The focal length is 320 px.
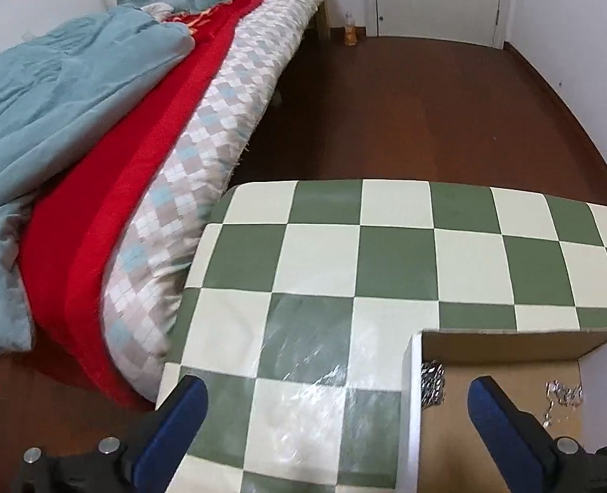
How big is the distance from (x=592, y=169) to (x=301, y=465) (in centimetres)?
140.2

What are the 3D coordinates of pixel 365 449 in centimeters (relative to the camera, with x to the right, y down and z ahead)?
(4.3, 14.8, 19.6)

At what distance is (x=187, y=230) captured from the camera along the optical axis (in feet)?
1.230

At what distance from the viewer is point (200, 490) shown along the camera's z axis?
19.3 cm

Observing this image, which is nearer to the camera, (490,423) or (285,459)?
(490,423)

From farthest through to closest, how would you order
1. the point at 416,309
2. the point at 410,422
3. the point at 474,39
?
the point at 474,39, the point at 416,309, the point at 410,422

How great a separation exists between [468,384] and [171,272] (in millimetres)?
318

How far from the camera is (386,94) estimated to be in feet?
4.023

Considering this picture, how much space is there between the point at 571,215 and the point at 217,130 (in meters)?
0.501

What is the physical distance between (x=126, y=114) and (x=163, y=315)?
39.8 cm

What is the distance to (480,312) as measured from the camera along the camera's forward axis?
0.238 metres

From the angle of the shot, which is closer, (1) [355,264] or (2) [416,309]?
(2) [416,309]

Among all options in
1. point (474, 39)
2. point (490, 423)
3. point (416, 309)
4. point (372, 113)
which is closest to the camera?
point (490, 423)

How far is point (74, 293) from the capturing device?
0.274m

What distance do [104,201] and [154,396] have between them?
0.248 meters

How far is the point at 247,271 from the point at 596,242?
39.2 cm

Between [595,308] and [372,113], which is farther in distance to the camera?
[372,113]

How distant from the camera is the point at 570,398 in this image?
173mm

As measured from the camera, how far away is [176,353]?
26.6 centimetres

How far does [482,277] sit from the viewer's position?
255mm

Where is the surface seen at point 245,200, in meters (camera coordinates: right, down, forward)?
(-0.066, -0.053, 0.358)

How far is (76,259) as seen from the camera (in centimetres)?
29.3

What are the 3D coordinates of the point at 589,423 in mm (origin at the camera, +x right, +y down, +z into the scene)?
(233, 138, 149)
